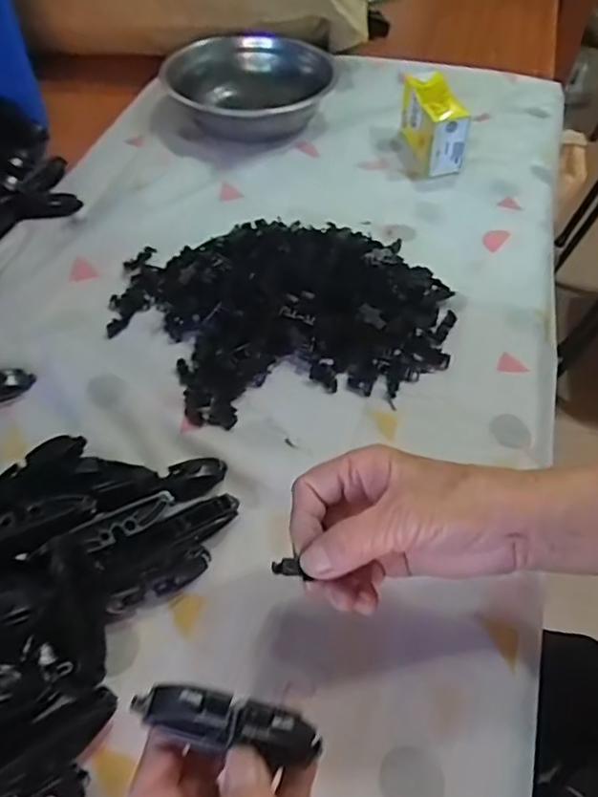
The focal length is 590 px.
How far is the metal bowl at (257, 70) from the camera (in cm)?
70.7
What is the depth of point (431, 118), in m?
0.646
